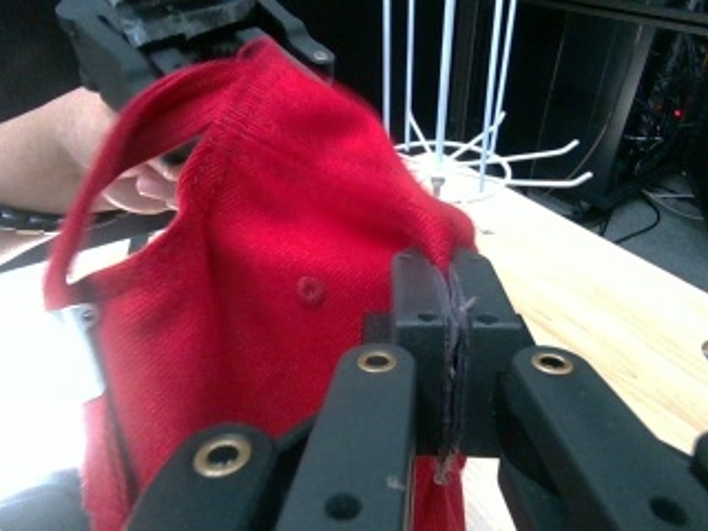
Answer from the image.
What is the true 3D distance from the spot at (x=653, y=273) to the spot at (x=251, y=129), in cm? Straight line: 59.7 cm.
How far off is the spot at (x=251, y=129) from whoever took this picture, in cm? Depth: 12.0 cm.
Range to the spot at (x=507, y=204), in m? Looks like 0.704 m.
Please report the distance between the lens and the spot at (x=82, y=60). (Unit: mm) Maybe 176 mm.
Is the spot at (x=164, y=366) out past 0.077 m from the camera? Yes.
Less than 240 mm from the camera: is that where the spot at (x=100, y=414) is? Yes.
